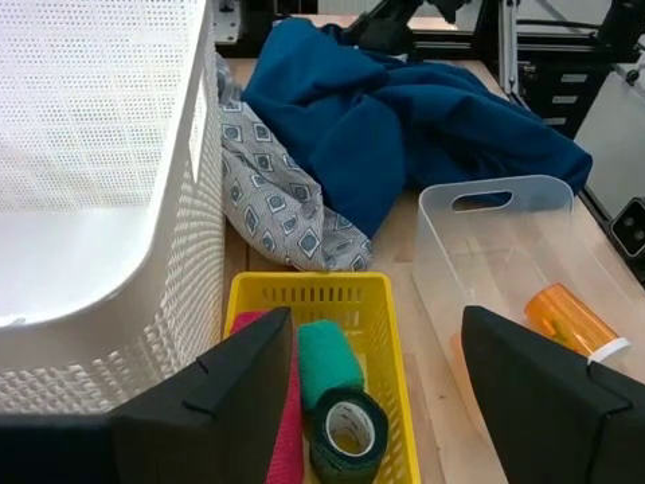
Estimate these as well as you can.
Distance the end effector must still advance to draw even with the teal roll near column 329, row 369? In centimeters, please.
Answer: 14.3 centimeters
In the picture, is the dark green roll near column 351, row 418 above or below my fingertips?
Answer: below
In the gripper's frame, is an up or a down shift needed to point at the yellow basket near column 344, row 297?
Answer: down
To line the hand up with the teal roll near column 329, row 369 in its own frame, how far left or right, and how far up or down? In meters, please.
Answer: 0.018 meters to the left, 0.115 meters down
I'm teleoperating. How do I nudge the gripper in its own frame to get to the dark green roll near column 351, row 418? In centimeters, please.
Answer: 0.4 centimeters to the left, 13.0 centimeters down, 11.4 centimeters forward
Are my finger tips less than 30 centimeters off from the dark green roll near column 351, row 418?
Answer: yes
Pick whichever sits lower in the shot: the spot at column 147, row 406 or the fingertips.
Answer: the spot at column 147, row 406
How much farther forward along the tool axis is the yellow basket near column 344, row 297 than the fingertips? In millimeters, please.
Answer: 205 millimeters
